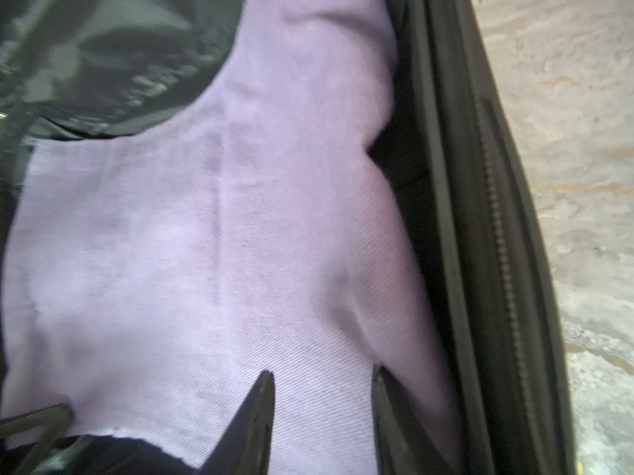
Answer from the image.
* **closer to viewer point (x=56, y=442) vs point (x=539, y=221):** point (x=539, y=221)
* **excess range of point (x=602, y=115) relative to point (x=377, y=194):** 43 mm
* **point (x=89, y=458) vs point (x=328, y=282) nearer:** point (x=328, y=282)
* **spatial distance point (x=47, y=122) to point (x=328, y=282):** 283 mm
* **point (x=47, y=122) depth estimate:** 228 mm
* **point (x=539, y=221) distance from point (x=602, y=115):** 53 mm
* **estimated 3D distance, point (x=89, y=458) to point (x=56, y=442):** 28 mm
